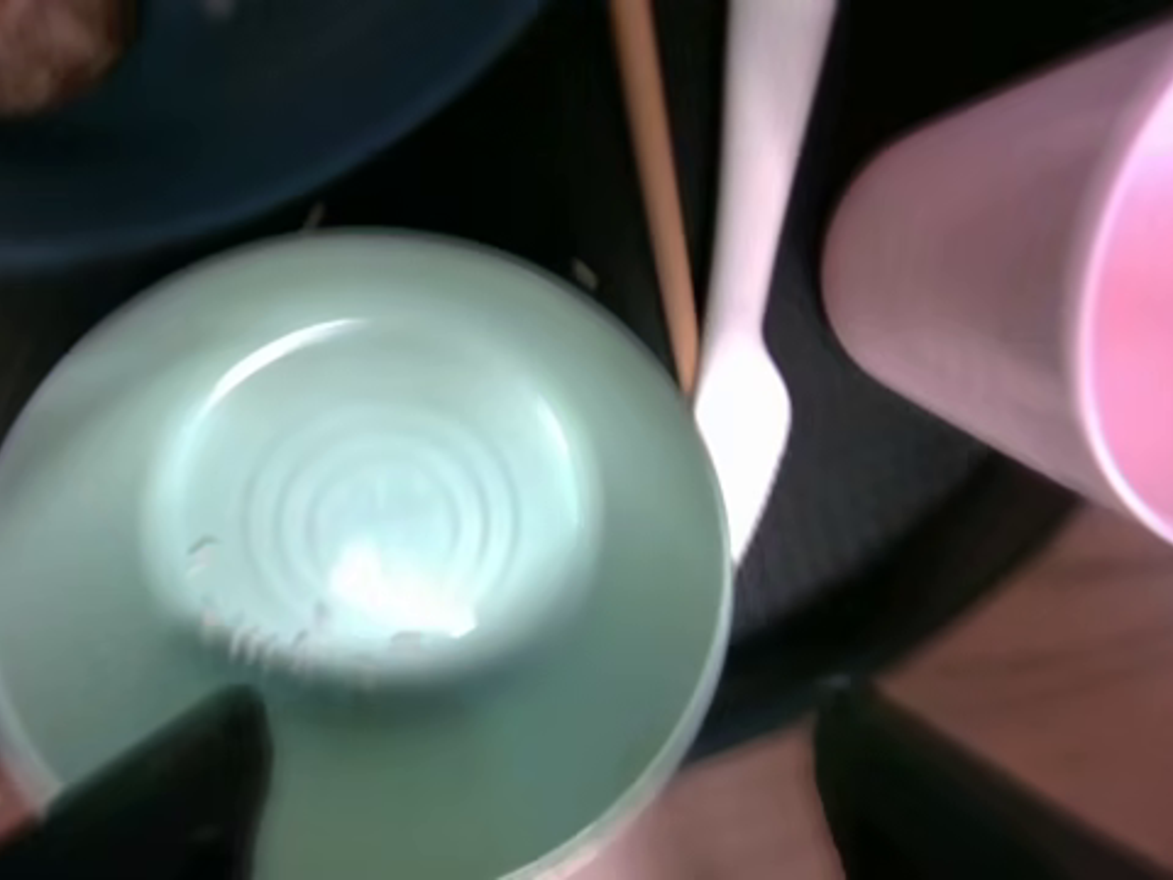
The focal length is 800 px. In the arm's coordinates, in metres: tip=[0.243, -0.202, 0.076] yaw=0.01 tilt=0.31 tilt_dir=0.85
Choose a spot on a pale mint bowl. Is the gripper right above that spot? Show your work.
Pale mint bowl: pixel (355, 524)
Going straight down, the gripper lands at: (464, 523)
Error right in the picture ≈ -0.022 m
Error up in the picture ≈ 0.001 m
Picture right, in the arm's axes = (cos(yaw), sin(yaw)) = (cos(0.01), sin(0.01)) = (1.000, 0.010)
Picture up, in the arm's axes = (-sin(yaw), cos(yaw)) = (-0.010, 1.000)
Move = error right × picture right + error up × picture up = -0.022 × (1.000, 0.010) + 0.001 × (-0.010, 1.000) = (-0.022, 0.001) m
Target = tip + move = (0.243, -0.202) + (-0.022, 0.001) = (0.221, -0.201) m
Length of the move = √((-0.022)² + 0.001²) = 0.022 m
Lined up (within 0.02 m)? 0.022 ≥ 0.02, so no
